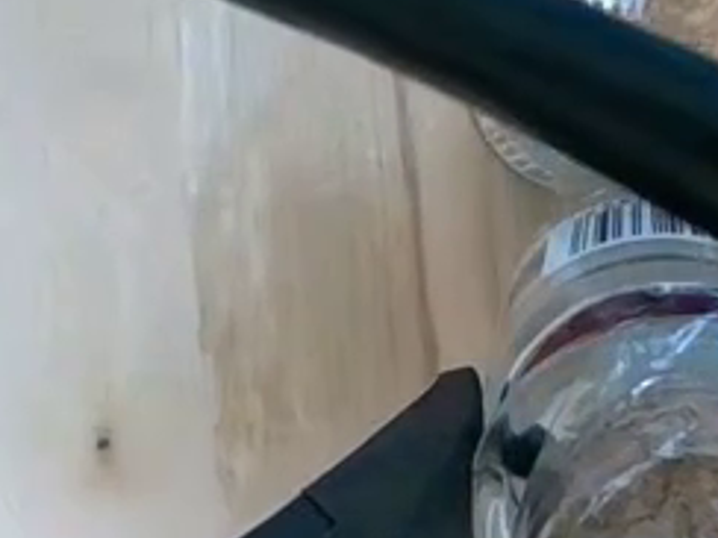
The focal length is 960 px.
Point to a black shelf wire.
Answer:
[495, 54]

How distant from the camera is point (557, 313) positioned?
9.2 cm

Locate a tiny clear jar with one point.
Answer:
(678,498)

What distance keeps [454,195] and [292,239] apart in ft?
0.12

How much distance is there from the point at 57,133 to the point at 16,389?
5.2cm

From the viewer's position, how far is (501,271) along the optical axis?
0.21 meters

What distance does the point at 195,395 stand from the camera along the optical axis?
8.35 inches

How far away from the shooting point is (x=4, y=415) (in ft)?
0.70

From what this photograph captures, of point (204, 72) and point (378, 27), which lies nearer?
point (378, 27)

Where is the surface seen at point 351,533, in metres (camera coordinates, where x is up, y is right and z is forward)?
(-0.019, 0.000, 0.070)

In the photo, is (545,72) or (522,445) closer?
(545,72)

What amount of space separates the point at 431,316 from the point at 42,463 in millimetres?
84

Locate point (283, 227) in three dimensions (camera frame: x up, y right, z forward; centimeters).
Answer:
(0.9, -1.5, 21.0)

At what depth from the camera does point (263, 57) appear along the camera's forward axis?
8.21 inches

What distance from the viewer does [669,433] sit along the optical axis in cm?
7.5

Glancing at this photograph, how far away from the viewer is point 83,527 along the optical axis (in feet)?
0.70

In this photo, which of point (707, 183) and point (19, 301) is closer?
point (707, 183)

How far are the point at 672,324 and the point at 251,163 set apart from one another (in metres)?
0.14

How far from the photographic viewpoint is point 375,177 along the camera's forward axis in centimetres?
20.9
